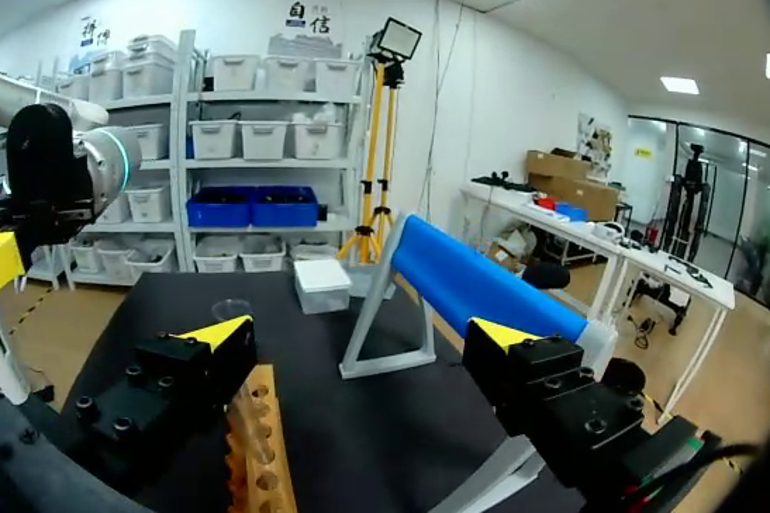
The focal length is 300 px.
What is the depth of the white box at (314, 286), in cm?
62.3
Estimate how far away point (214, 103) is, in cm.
188.3
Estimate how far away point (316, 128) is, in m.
1.70
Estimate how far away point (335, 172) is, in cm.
240.9
